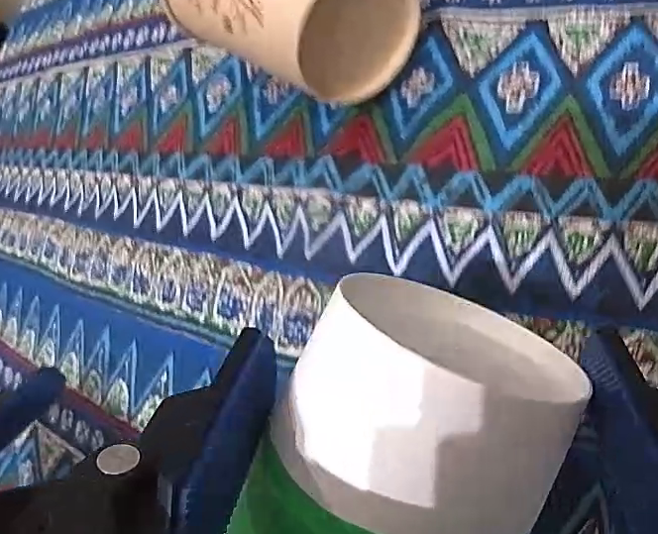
Range to the green-and-white paper cup @ (x=390, y=507), in inches? -> ~4 inches.
distance from point (x=420, y=520) to the patterned tablecloth @ (x=622, y=239), in inches? -> ~4 inches.
Depth estimate for point (x=302, y=389), please. Give it in inches. -> ~4 inches.
Which is farther out, the patterned tablecloth @ (x=622, y=239) or point (x=420, y=520)? -> The patterned tablecloth @ (x=622, y=239).
Distance of point (x=323, y=466) from camera < 2 inches? -> Nope.
